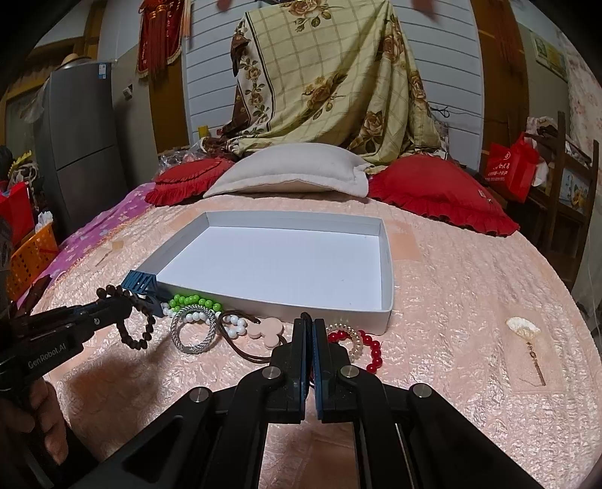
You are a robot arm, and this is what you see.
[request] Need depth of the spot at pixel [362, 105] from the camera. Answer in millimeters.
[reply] Around 808 mm.
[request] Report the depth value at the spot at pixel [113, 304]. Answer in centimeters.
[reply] Around 14.0 cm.
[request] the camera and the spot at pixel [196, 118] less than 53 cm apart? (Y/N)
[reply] N.
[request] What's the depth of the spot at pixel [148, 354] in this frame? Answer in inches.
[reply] Around 7.8 in.
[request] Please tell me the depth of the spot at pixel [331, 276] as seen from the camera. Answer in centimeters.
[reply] Around 29.1 cm.
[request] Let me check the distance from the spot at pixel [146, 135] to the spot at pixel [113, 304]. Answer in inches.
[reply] Around 71.3 in.
